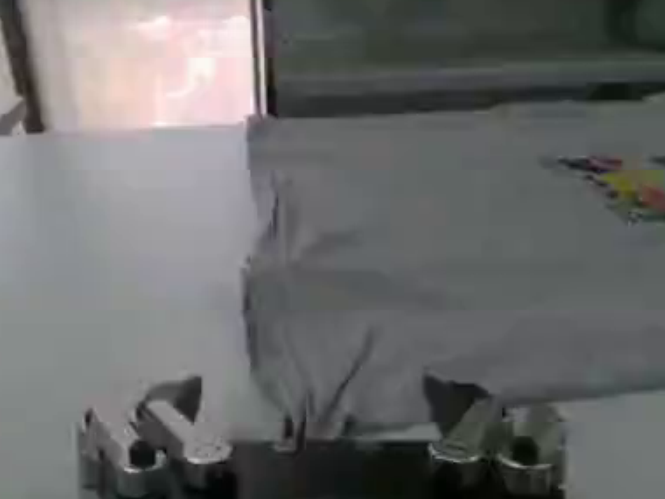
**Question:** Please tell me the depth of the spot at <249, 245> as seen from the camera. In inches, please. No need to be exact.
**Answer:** 15 inches, roughly.

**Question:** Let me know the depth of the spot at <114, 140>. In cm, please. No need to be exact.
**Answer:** Depth: 58 centimetres.

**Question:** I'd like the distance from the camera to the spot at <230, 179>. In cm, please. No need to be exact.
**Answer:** The camera is 49 centimetres from the spot at <230, 179>.

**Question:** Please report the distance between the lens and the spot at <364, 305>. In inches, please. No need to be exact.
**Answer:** Roughly 12 inches.

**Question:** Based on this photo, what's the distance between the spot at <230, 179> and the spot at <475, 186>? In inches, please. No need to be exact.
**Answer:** My estimate is 8 inches.

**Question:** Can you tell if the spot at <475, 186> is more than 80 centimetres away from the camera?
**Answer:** No.

